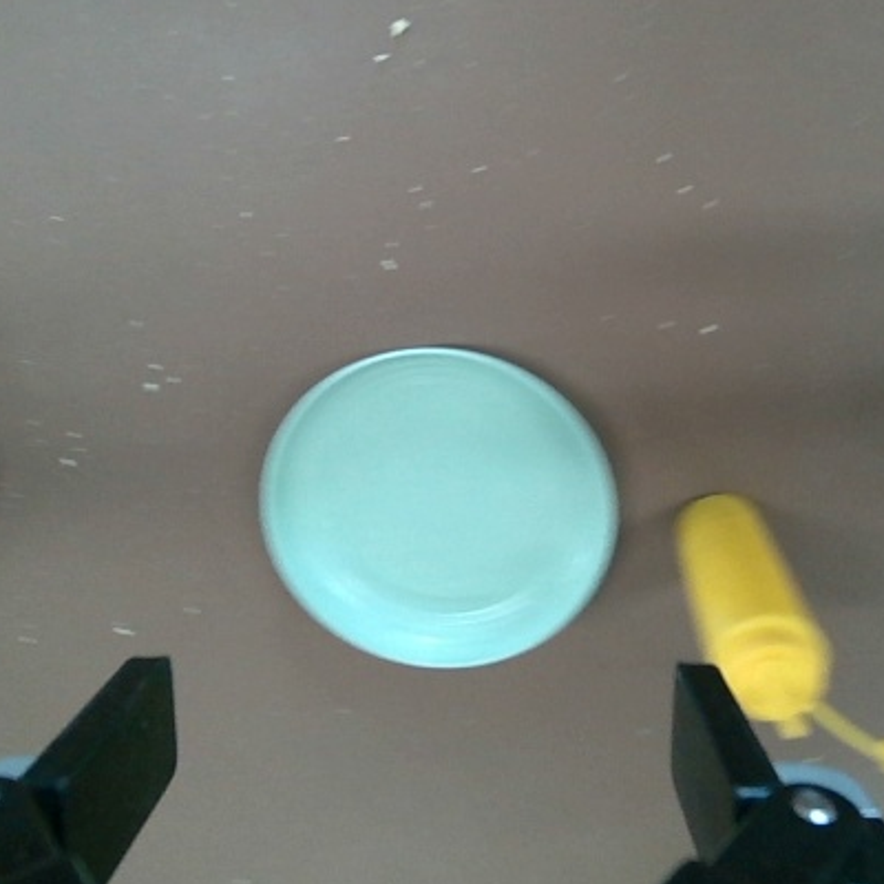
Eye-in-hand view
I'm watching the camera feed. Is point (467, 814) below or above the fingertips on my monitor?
Below.
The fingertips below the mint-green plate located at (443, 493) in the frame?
Yes.
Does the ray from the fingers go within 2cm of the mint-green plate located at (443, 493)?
No.
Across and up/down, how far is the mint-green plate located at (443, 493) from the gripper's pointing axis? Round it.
Left by 1in; down by 2in.
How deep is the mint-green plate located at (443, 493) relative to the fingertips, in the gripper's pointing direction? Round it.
13in.
